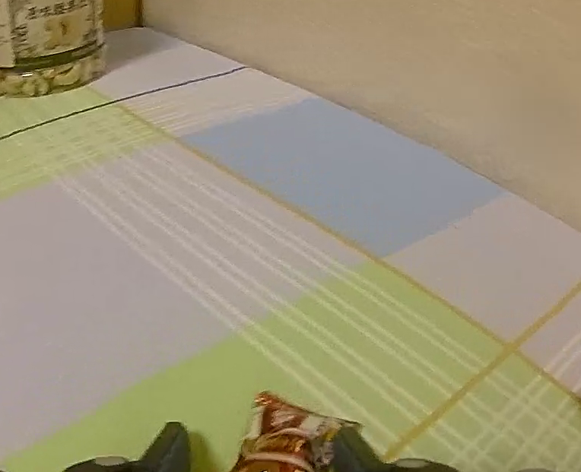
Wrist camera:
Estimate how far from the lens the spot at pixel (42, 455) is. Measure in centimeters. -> 15.6
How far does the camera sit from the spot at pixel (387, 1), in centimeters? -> 33.6
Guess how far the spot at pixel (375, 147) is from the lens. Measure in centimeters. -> 33.8
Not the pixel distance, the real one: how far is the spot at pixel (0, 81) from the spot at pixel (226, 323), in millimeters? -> 281
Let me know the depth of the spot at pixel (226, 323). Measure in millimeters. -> 211
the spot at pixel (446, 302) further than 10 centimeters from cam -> yes
